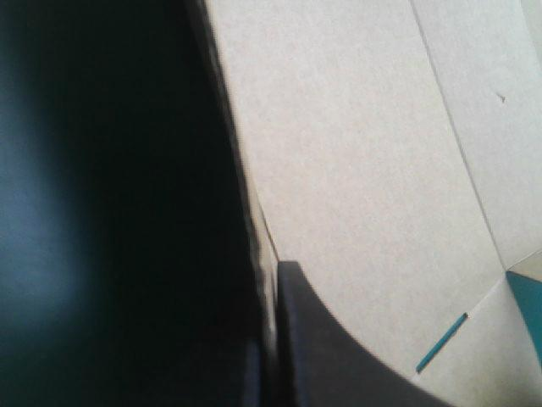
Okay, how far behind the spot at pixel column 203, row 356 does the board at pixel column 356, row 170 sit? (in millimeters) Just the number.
158
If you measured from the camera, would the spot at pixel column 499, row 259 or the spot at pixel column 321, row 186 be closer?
spot at pixel column 321, row 186
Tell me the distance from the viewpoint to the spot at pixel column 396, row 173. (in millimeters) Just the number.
252
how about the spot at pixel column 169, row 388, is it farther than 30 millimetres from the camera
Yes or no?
Yes.
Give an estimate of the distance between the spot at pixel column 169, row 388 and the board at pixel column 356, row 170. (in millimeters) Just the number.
184
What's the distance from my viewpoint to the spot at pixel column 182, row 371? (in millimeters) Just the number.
69
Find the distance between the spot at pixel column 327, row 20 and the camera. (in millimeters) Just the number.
240
